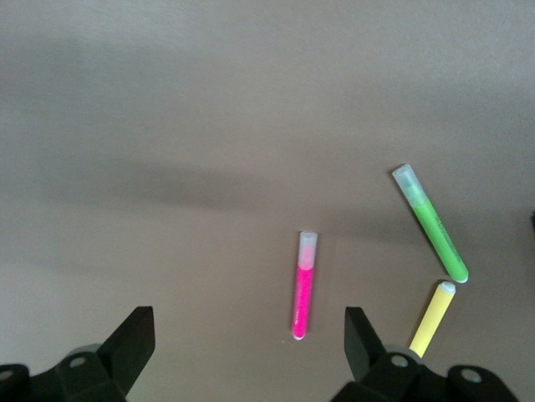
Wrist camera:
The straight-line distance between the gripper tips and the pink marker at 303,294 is 0.179 m.
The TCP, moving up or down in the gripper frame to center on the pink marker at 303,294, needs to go 0.045 m down.
